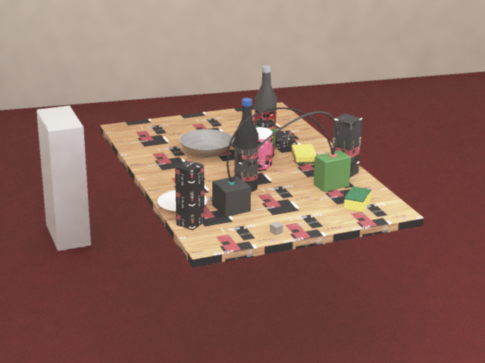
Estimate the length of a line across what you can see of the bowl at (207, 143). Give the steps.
True span ≈ 16.8 cm
Endpoints: (181, 143), (229, 143)
Span in the image = 229 - 181 = 48 px
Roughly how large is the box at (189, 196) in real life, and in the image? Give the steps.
True span ≈ 20.4 cm
Endpoints: (189, 160), (189, 229)
Span in the image = 229 - 160 = 69 px
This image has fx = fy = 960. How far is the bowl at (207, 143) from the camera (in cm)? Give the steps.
Depth = focal length * true span / span in the image = 960 * 16.8 / 48 = 336.0 cm
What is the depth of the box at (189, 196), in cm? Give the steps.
Depth = focal length * true span / span in the image = 960 * 20.4 / 69 = 283.8 cm
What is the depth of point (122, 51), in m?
6.162
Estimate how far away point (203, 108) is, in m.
6.174
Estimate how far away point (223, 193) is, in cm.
288.8
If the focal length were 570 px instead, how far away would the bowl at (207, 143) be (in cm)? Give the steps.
Depth = focal length * true span / span in the image = 570 * 16.8 / 48 = 199.5 cm
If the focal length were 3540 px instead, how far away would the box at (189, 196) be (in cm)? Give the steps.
Depth = focal length * true span / span in the image = 3540 * 20.4 / 69 = 1046.6 cm
